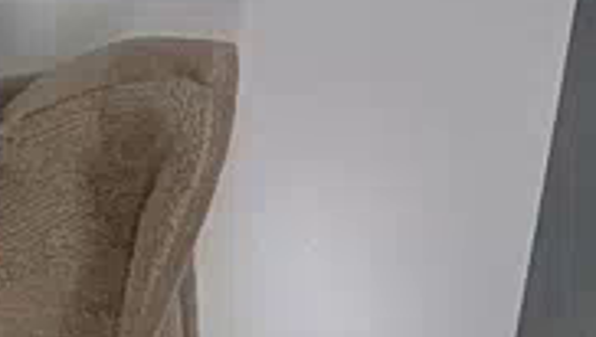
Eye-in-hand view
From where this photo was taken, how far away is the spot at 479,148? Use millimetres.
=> approximately 347 mm
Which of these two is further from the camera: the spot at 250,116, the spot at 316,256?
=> the spot at 316,256
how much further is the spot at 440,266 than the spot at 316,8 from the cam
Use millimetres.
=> approximately 87 mm
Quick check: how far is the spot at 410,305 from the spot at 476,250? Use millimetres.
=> approximately 45 mm
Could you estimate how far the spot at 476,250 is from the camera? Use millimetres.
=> approximately 369 mm
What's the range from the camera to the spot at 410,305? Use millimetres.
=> approximately 357 mm
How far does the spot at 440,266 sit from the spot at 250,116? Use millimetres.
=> approximately 141 mm
